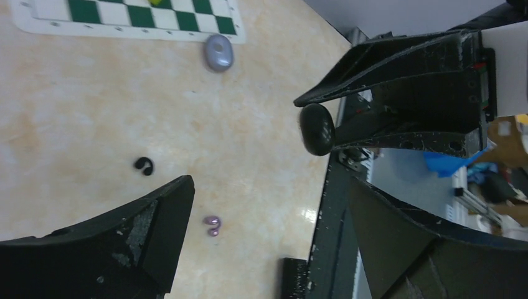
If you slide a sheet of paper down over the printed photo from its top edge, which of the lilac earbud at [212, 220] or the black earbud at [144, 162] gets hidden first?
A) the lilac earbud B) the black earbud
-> B
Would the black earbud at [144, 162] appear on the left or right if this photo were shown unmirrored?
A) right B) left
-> B
